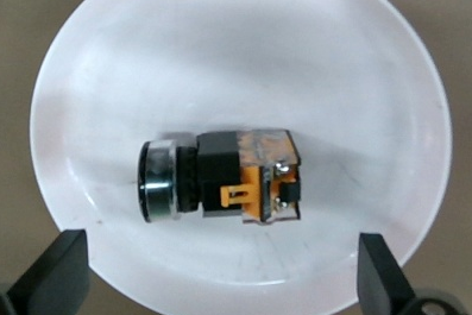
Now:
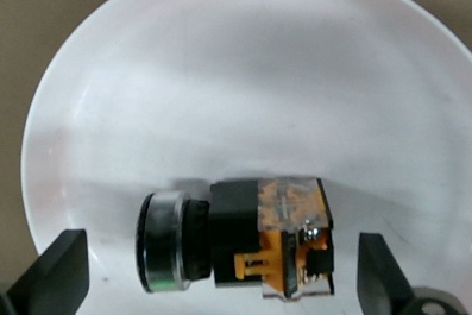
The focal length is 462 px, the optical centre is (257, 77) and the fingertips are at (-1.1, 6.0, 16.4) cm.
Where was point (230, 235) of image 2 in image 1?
[217, 171]
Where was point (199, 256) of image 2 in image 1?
[190, 190]
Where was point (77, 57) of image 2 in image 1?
[83, 25]
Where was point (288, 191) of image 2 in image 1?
[262, 140]
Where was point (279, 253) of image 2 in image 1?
[257, 185]
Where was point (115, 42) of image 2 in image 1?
[116, 13]
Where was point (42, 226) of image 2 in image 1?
[46, 175]
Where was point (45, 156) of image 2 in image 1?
[50, 112]
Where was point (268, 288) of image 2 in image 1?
[247, 215]
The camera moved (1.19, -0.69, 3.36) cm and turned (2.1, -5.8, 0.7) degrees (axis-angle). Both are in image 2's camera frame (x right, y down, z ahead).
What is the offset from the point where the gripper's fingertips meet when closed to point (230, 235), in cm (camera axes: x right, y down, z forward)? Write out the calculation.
Match in image 1: (217, 171)
Lens distortion: small
With the camera's turn undone = (217, 171) rotated by (-2.1, 5.8, -0.7) degrees = (265, 189)
Shift in y = 189 − 235 = -46 px
Pixels from centre = 189 − 77 = 112 px
Depth = (focal length × move down − pixels from centre × move ahead) ÷ shift = (462 × (-0.69) − 112 × 3.36) ÷ (-46) = (-318.78 − 376.32) ÷ (-46) = -695.1 ÷ (-46) = 15.1 cm
Right of the camera = (x − centre x) × depth ÷ focal length = (230 − 257) × 15.1 ÷ 462 = -0.9 cm
Down from the camera = (y − centre y) × depth ÷ focal length = (235 − 77) × 15.1 ÷ 462 = 5.2 cm
From the fingertips = (right, down, depth) − fingertips = (-0.9, 5.2, 15.1) − (-1.1, 6.0, 16.4) = (0.2, -0.8, -1.3) cm
Between the fingers? yes
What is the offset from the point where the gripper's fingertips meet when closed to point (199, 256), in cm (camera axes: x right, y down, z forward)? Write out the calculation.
Match in image 1: (190, 190)
Lens distortion: small
With the camera's turn undone = (190, 190) rotated by (-2.1, 5.8, -0.7) degrees = (238, 208)
Shift in y = 208 − 256 = -48 px
Pixels from centre = 208 − 77 = 131 px
Depth = (focal length × move down − pixels from centre × move ahead) ÷ shift = (462 × (-0.69) − 131 × 3.36) ÷ (-48) = (-318.78 − 440.16) ÷ (-48) = -758.94 ÷ (-48) = 15.8 cm
Right of the camera = (x − centre x) × depth ÷ focal length = (199 − 257) × 15.8 ÷ 462 = -2.0 cm
Down from the camera = (y − centre y) × depth ÷ focal length = (256 − 77) × 15.8 ÷ 462 = 6.1 cm
From the fingertips = (right, down, depth) − fingertips = (-2.0, 6.1, 15.8) − (-1.1, 6.0, 16.4) = (-0.9, 0.1, -0.6) cm
Between the fingers? yes
